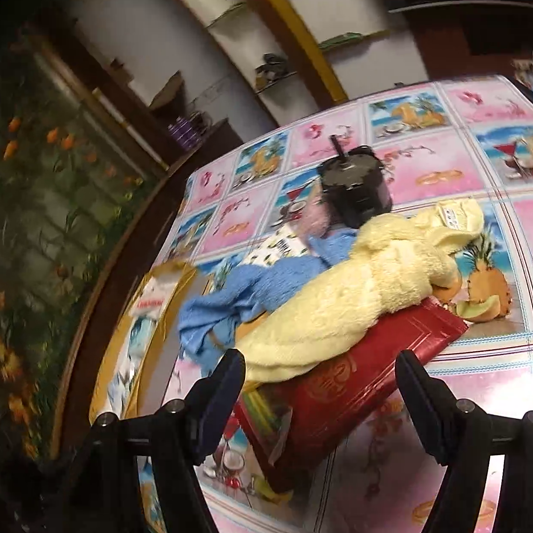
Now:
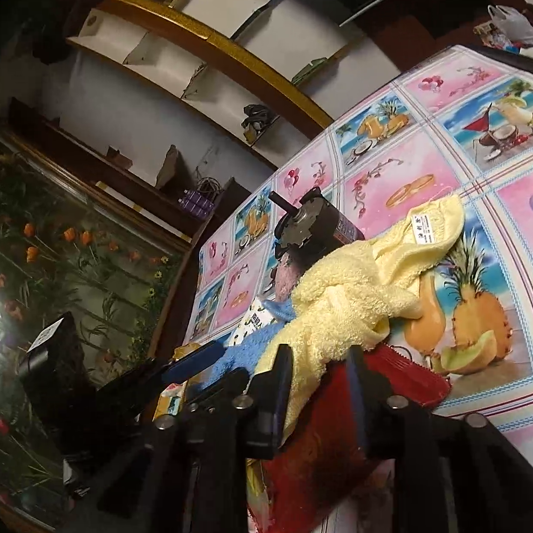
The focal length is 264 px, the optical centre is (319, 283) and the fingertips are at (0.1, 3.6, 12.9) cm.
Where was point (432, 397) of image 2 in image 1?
[453, 332]
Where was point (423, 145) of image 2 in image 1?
[455, 146]
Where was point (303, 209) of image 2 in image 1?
[350, 160]
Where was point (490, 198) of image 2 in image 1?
[507, 205]
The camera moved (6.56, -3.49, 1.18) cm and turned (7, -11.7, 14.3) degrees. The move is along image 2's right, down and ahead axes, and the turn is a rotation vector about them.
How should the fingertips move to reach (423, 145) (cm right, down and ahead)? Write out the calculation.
Match in image 1: (455, 146)
Lens distortion: too large to triangulate
Depth ~ 23.4 cm
Right of the camera ~ 10.9 cm
Down from the camera ~ -14.6 cm
Offset = (right, down, depth) - fingertips = (10.9, -14.6, 23.4) - (0.1, 3.6, 12.9) = (10.8, -18.2, 10.5) cm
Would the fingertips close on that exact spot? no
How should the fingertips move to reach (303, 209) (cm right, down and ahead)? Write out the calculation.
Match in image 1: (350, 160)
Lens distortion: noticeable, but triangulation still works here
With the camera's turn undone = (350, 160) rotated by (-7, 11.7, -14.3) degrees = (376, 183)
Parallax in x = 376 - 303 = 73 px
Pixels from centre = 376 - 319 = 57 px
Depth = (focal length * move right - pixels from centre * move ahead) / parallax = (264 * 6.56 - 57 * 1.18) / 73 = (1731.84 - 67.26) / 73 = 1664.58 / 73 = 22.8 cm
Right of the camera ~ -1.5 cm
Down from the camera ~ -6.6 cm
Offset = (right, down, depth) - fingertips = (-1.5, -6.6, 22.8) - (0.1, 3.6, 12.9) = (-1.6, -10.2, 9.9) cm
Would the fingertips close on that exact spot? no
